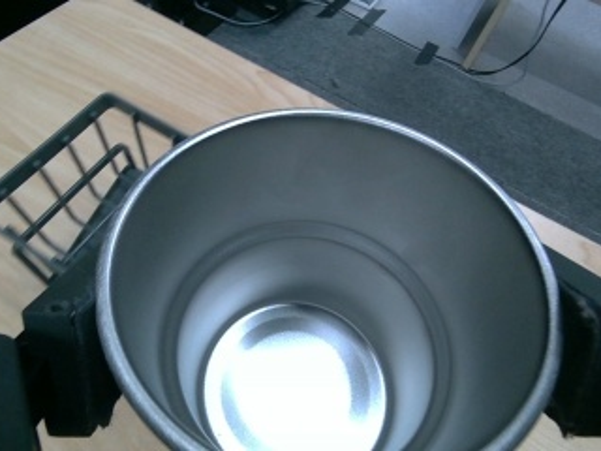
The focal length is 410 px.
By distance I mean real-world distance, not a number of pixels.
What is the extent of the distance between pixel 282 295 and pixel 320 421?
0.038 m

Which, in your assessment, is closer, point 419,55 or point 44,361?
point 44,361

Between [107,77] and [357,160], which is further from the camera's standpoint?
[107,77]

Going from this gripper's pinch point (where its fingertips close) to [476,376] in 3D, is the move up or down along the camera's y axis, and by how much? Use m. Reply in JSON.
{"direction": "down", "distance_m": 0.022}

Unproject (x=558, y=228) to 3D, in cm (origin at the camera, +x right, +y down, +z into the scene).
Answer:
(21.1, 0.2, 34.3)

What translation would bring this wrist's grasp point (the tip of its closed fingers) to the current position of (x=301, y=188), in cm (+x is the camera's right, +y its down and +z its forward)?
(-0.3, -1.5, -1.8)

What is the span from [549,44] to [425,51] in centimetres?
52.0

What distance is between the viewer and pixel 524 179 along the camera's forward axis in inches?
49.55

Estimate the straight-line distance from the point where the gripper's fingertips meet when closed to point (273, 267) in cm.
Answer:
1.4

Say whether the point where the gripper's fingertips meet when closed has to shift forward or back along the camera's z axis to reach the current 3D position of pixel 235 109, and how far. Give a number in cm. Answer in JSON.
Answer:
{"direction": "forward", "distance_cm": 24.6}

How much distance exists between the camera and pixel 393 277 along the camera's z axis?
102mm

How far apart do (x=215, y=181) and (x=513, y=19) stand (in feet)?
6.441

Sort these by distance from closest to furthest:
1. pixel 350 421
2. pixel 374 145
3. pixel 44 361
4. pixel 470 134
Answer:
pixel 44 361
pixel 374 145
pixel 350 421
pixel 470 134

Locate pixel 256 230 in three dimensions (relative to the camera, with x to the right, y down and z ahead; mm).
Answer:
(-11, 1, 103)

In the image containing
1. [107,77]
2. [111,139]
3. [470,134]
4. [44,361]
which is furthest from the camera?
[470,134]

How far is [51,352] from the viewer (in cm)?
6.3

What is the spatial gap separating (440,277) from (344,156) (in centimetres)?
3.3

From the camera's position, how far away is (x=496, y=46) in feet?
5.127

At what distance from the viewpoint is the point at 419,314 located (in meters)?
0.098

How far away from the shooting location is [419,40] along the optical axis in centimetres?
152.1

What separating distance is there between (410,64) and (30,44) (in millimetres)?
1316

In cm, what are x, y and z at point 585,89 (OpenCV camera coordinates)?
(101.3, -48.6, 150.1)

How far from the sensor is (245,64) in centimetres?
38.8

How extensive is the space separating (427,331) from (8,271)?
0.914ft

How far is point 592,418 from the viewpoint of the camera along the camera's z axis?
6.9cm

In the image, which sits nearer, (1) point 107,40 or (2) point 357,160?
(2) point 357,160

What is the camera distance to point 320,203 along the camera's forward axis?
98mm
